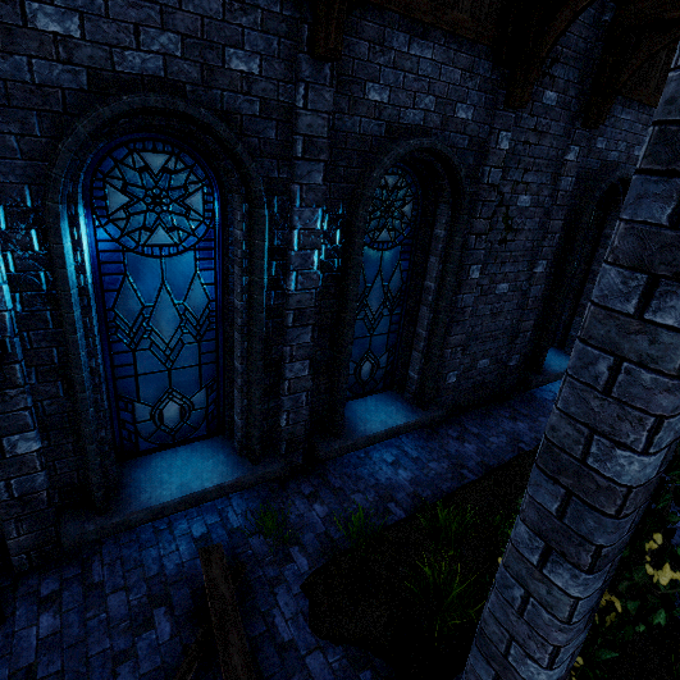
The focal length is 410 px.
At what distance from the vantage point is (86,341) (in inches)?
155

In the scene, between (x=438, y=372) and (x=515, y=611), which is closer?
(x=515, y=611)

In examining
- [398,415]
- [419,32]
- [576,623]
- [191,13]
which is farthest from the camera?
[398,415]

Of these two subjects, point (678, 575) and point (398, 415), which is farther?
point (398, 415)

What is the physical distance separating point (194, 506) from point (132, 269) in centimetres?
315

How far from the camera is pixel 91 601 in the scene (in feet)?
14.1

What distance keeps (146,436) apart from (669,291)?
530 centimetres

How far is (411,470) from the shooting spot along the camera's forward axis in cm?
649

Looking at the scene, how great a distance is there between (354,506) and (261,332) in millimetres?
2827

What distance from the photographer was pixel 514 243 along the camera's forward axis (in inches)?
271

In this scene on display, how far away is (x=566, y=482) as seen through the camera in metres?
2.19

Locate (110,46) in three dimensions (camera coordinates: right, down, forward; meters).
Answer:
(-1.82, -2.34, 3.20)

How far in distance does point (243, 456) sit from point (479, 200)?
492cm

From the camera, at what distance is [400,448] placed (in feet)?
22.8

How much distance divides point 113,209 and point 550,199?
6.65 m

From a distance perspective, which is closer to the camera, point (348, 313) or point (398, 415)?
point (348, 313)

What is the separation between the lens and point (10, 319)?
3550mm

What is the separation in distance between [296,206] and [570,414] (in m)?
3.45

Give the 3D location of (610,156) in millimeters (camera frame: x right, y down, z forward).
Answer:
(5028, -3414, 7400)

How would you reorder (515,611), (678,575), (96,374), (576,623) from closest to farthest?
(678,575) → (576,623) → (515,611) → (96,374)

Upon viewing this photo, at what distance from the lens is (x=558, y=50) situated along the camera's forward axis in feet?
18.7

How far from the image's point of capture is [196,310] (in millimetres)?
4849

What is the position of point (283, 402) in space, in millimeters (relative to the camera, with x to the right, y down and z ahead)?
(-745, 824, 5498)
